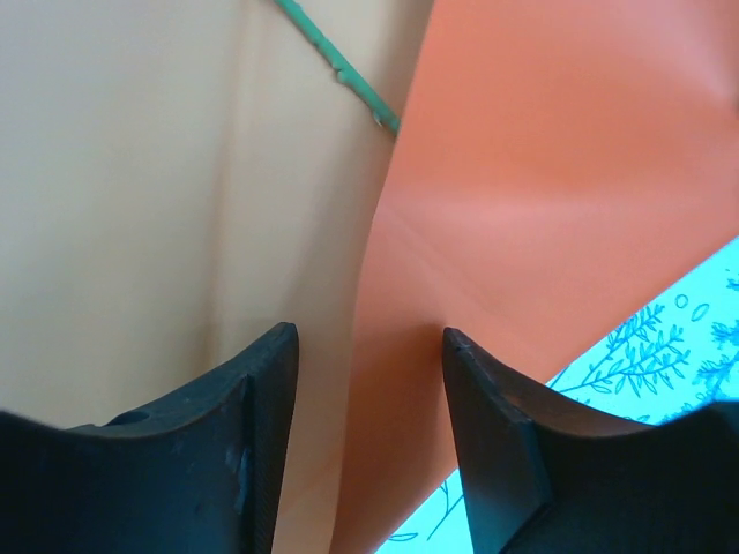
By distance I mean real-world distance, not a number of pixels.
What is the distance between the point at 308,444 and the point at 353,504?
0.03 meters

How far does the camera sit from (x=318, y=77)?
6.28 inches

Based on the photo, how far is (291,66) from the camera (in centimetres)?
15.7

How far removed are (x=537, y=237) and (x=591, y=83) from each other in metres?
0.07

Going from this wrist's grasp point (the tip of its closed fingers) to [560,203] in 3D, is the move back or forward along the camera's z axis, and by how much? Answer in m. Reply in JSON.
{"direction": "forward", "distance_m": 0.019}

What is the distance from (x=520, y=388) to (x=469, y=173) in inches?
3.65

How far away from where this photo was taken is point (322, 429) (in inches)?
6.10

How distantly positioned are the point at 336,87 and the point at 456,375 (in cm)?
10.8

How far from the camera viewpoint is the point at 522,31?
171 millimetres

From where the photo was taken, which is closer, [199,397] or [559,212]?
[199,397]

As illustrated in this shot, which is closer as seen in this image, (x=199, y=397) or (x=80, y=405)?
(x=199, y=397)

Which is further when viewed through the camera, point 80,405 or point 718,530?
point 80,405

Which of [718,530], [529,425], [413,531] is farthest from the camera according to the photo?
[413,531]

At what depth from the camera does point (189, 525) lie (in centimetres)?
6.8

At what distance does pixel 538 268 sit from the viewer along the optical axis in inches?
6.54

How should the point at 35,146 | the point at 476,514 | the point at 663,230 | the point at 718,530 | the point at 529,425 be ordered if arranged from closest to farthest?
the point at 718,530 < the point at 529,425 < the point at 476,514 < the point at 35,146 < the point at 663,230

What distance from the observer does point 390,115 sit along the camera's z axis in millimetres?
164

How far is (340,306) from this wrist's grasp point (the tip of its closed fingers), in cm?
1.6

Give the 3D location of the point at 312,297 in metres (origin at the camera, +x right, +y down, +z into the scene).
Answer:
(-0.018, 0.007, 0.156)

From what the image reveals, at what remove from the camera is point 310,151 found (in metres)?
0.16

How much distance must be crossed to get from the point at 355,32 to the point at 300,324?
0.11m

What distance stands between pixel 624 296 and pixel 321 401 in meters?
0.13

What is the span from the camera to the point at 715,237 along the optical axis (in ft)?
0.63

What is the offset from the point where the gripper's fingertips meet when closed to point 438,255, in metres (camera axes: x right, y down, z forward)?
(0.024, -0.026, 0.008)

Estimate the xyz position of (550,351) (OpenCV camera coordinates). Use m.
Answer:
(0.070, 0.028, 0.170)

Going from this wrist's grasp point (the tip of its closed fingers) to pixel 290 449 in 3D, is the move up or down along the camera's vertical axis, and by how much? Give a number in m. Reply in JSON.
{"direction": "down", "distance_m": 0.039}

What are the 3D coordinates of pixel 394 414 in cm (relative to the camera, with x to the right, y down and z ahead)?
(1.0, 4.7, 15.5)
